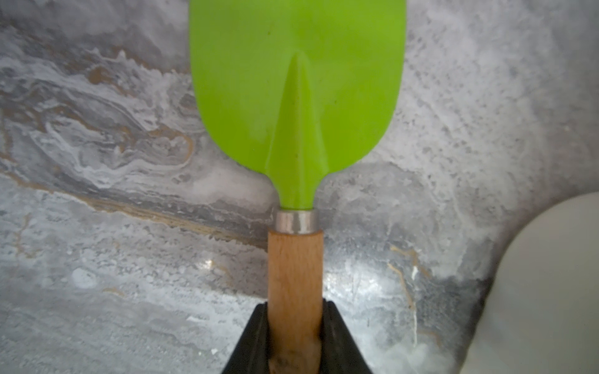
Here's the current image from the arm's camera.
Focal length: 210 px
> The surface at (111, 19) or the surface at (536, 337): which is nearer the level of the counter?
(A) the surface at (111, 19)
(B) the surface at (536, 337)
A
